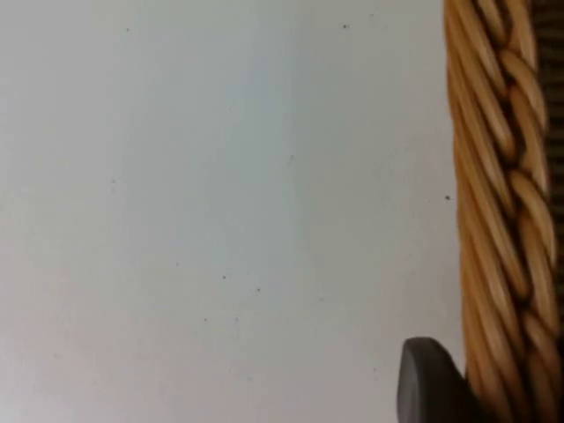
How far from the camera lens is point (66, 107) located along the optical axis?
0.175 m

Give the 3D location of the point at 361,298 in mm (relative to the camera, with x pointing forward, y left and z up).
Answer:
(159, -22, -23)

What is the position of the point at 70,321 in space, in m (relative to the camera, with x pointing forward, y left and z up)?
(0.166, 0.065, -0.030)

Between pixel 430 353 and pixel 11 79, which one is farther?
pixel 11 79

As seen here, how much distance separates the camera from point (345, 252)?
6.34 inches

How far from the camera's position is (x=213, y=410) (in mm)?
159

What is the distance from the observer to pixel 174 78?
175 mm

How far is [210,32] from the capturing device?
0.579 feet

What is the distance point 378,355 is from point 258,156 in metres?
0.069

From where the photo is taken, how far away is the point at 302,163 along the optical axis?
0.166 metres

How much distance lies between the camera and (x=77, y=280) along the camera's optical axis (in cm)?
16.7

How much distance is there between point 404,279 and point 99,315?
9.3 cm

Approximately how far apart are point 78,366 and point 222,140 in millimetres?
81

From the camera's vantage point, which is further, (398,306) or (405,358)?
(398,306)

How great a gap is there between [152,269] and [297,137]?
0.198ft

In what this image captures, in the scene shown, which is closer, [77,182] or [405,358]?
[405,358]

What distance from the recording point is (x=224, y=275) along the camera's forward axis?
163 mm

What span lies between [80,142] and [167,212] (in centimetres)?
3.7

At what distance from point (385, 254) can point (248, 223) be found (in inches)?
1.66

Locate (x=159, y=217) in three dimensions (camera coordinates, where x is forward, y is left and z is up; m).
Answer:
(0.168, 0.039, 0.001)

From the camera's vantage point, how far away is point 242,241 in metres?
0.164
